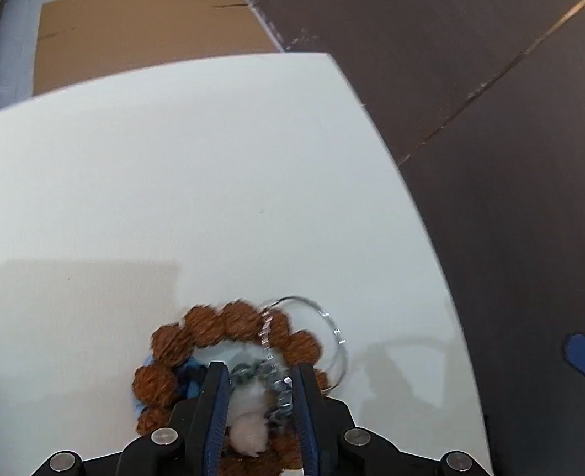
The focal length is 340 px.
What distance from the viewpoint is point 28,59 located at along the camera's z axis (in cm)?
63.6

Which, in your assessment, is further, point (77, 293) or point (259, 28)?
point (259, 28)

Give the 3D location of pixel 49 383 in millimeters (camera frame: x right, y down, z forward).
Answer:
(-115, 66, 120)

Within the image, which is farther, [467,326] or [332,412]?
[467,326]

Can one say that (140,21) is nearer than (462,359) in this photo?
No

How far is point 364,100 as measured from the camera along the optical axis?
0.702m

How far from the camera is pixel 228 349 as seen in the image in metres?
0.156

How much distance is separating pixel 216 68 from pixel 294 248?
0.139 meters

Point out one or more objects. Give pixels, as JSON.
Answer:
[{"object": "brown bead bracelet", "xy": [234, 328]}]

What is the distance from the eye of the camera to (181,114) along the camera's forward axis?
0.193 metres

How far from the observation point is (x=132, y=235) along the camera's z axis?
6.28 inches

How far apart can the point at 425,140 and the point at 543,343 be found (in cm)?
41.5

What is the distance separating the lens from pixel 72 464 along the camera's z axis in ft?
0.179

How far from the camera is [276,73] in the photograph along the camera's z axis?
228 mm

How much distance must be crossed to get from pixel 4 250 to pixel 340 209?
7.65 inches

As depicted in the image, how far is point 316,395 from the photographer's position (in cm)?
9.5

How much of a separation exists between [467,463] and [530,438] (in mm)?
652

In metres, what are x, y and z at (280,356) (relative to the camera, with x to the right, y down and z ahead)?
(-0.005, 0.057, 0.157)
